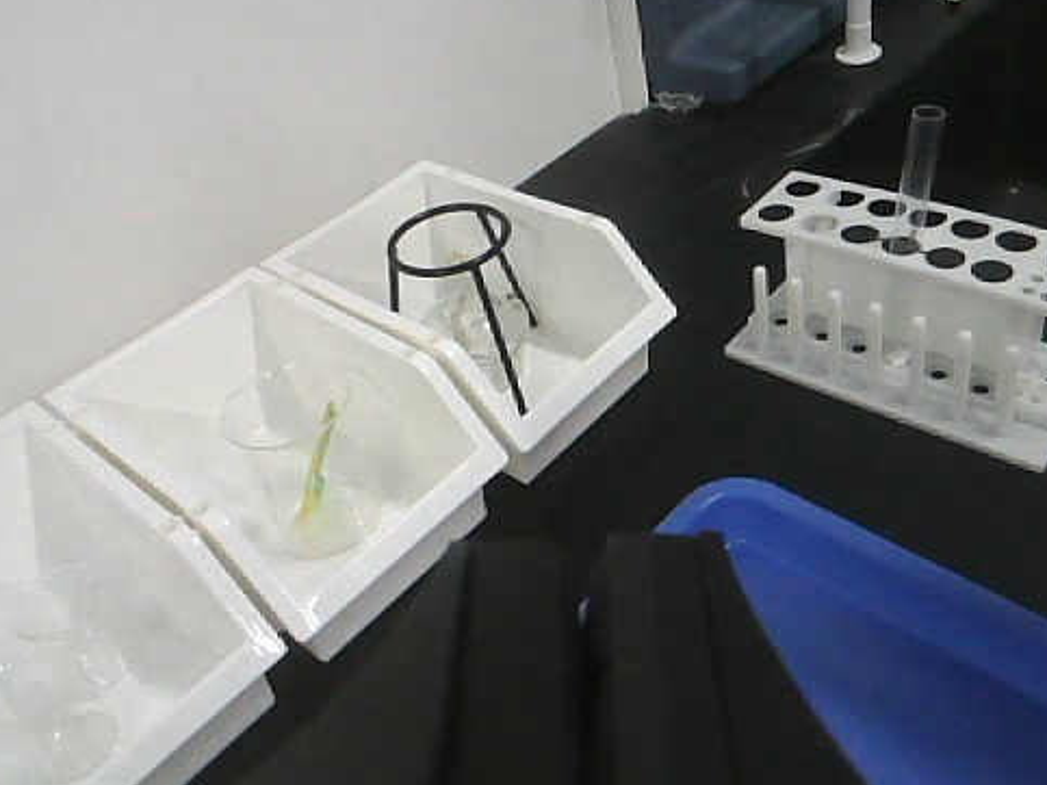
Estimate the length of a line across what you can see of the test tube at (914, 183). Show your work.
Actual span ~ 9.1 cm
Opposite edges: (899, 254), (931, 106)
Span in the image = sqrt((931 - 899)**2 + (254 - 106)**2) = 151 px
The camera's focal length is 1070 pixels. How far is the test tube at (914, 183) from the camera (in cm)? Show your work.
Depth = focal length * actual span / span in the image = 1070 * 9.1 / 151 = 64.5 cm
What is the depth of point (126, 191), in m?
0.710
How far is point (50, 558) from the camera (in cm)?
65.3
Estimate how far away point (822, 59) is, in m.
1.053
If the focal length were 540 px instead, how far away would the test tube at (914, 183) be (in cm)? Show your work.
Depth = focal length * actual span / span in the image = 540 * 9.1 / 151 = 32.5 cm
